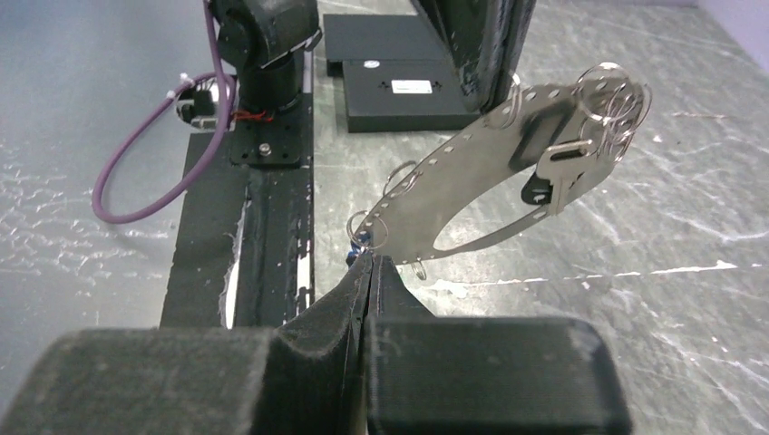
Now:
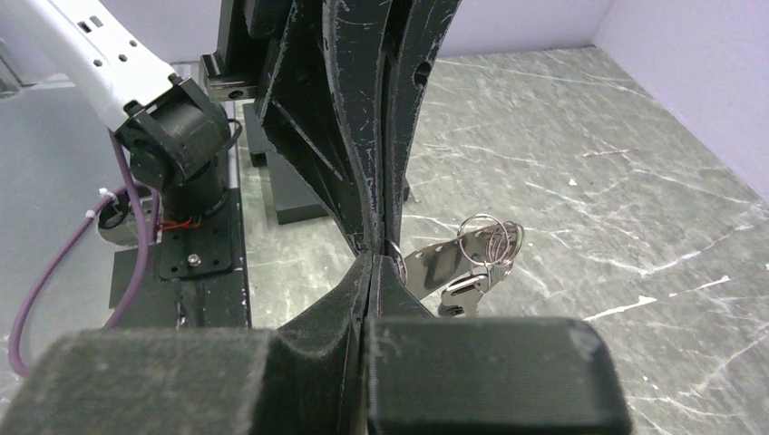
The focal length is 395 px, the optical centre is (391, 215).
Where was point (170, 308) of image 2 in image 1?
[238, 190]
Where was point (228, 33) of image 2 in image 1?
moved
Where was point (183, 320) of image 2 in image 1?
[249, 203]
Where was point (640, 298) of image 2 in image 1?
[719, 262]
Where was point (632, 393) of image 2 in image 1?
[698, 351]
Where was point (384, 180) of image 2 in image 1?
moved
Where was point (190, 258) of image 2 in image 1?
[262, 147]
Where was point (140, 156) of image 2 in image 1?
[229, 27]
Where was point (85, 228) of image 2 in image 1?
[165, 108]
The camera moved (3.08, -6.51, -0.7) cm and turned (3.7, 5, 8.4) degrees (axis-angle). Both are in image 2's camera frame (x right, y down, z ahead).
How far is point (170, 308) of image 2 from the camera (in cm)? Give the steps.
Same point in image 1: (238, 190)
Lens distortion: small
With the camera's turn undone = (238, 190) rotated by (-3.7, -5, -8.4) degrees = (197, 241)
Shift in y = 241 - 308 = -67 px
Pixels from centre = 241 - 215 = 26 px
Depth = (focal length * move down - pixels from centre * move ahead) / shift = (395 * (-6.51) - 26 * (-0.7)) / (-67) = (-2571.45 - (-18.2)) / (-67) = -2553.25 / (-67) = 38.1 cm
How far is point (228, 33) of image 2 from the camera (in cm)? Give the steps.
Same point in image 1: it moved, so can't triangulate
Depth by eye ≈ 13.7 cm
